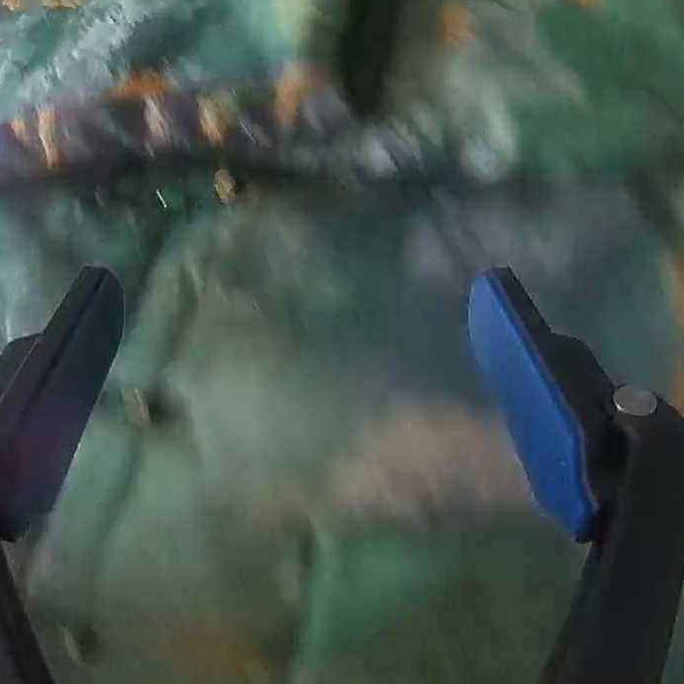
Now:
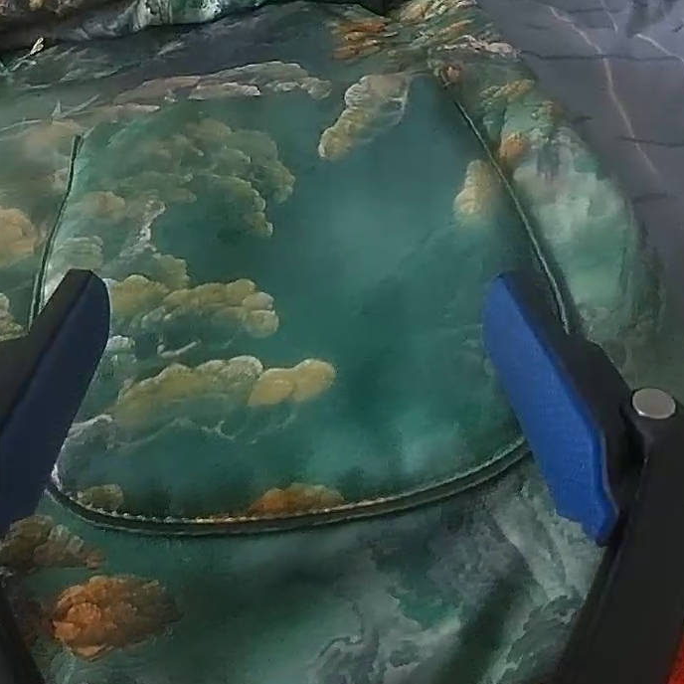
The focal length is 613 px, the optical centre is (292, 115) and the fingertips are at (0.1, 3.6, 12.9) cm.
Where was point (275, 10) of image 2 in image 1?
[585, 209]
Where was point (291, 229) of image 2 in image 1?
out of view
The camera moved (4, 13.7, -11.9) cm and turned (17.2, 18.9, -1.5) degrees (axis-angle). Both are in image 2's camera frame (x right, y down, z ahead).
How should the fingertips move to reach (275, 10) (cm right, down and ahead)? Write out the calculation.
Match in image 1: (585, 209)
Lens distortion: noticeable, but triangulation still works here
Without the rotation = (585, 209) rotated by (-17.2, -18.9, 1.5) degrees = (373, 400)
Shift in y = 400 − 10 = 390 px
Pixels from centre = 400 − 115 = 285 px
Depth = (focal length × move down − pixels from centre × move ahead) ÷ shift = (613 × 13.7 − 285 × (-11.9)) ÷ 390 = (8398.1 − (-3391.5)) ÷ 390 = 11789.6 ÷ 390 = 30.2 cm
Right of the camera = (x − centre x) × depth ÷ focal length = (275 − 292) × 30.2 ÷ 613 = -0.8 cm
Down from the camera = (y − centre y) × depth ÷ focal length = (10 − 115) × 30.2 ÷ 613 = -5.2 cm
Offset = (right, down, depth) − fingertips = (-0.8, -5.2, 30.2) − (0.1, 3.6, 12.9) = (-0.9, -8.8, 17.3) cm
Between the fingers? no
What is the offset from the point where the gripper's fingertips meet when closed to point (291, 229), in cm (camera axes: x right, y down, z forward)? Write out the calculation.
Match in image 1: out of view, so can't triangulate
Depth by eye ≈ 16.4 cm
Right of the camera = (x − centre x) × depth ÷ focal length = (291 − 292) × 16.4 ÷ 613 = 0.0 cm
Down from the camera = (y − centre y) × depth ÷ focal length = (229 − 115) × 16.4 ÷ 613 = 3.0 cm
Offset = (right, down, depth) − fingertips = (0.0, 3.0, 16.4) − (0.1, 3.6, 12.9) = (-0.1, -0.6, 3.5) cm
Between the fingers? no
